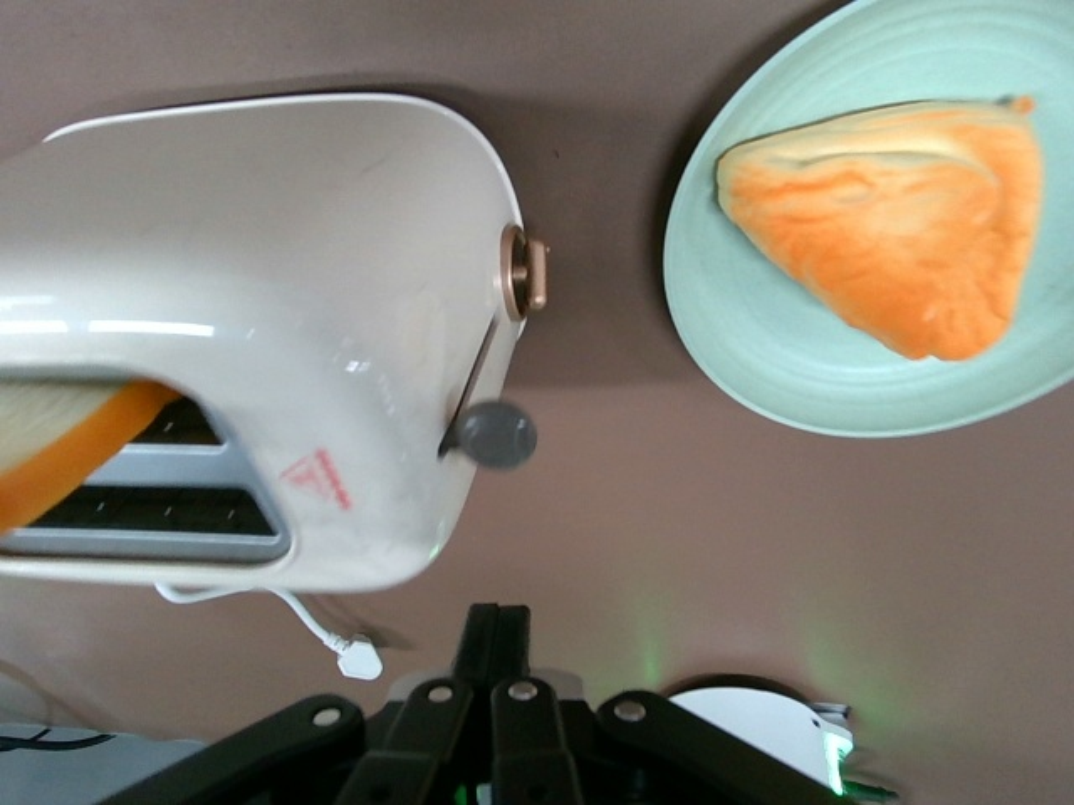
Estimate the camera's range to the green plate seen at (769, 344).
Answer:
31.5 cm
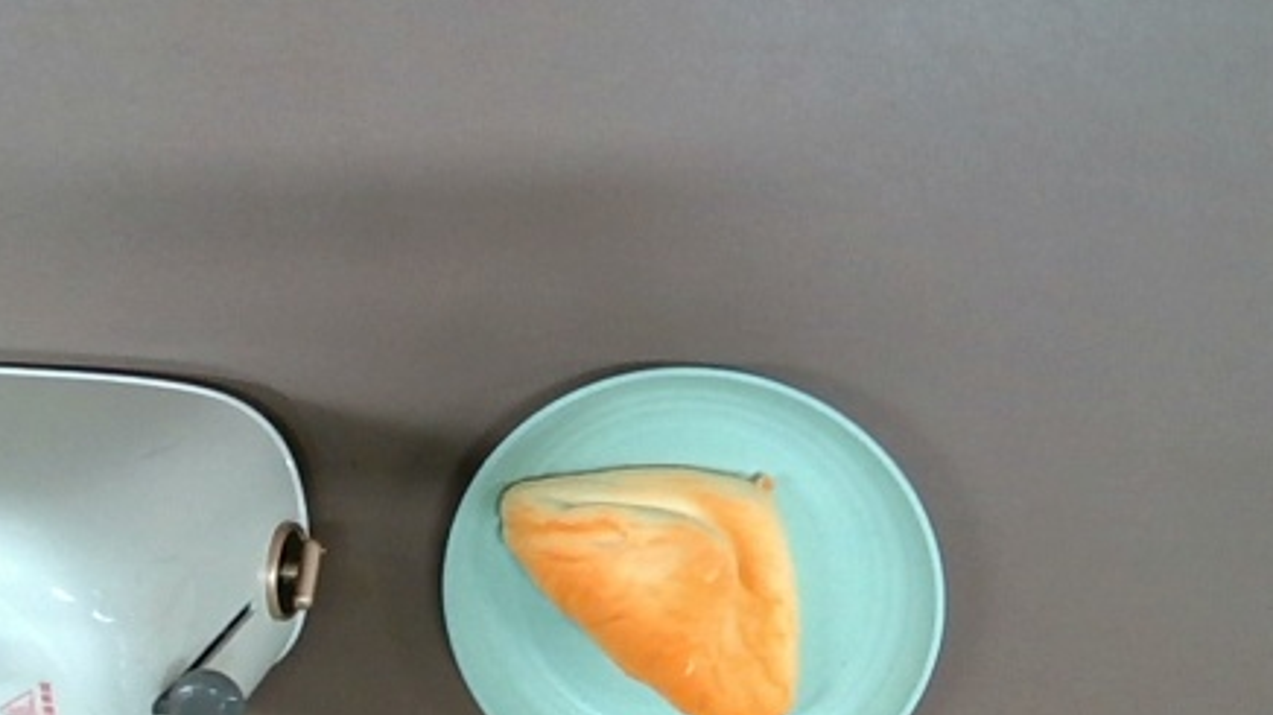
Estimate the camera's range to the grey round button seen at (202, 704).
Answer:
35.0 cm
